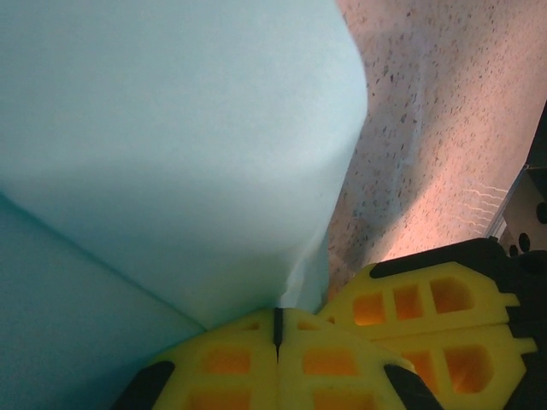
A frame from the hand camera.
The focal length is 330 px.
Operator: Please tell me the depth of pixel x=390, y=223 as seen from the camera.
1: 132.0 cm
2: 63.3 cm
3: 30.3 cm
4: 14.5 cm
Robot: 4
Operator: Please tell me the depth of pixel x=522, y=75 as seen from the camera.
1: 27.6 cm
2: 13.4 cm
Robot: 1
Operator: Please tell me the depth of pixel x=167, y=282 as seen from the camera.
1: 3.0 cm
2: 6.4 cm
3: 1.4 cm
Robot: 2
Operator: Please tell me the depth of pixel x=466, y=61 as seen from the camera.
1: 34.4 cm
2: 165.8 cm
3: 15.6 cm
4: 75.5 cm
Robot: 3
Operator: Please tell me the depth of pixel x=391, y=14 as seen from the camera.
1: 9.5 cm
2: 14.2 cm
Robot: 1
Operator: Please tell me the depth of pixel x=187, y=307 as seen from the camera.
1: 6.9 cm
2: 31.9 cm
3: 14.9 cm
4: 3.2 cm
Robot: 1
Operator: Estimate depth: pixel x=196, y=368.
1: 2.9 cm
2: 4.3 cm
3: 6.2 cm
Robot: 3
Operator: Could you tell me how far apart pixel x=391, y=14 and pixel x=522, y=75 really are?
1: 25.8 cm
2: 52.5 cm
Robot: 1
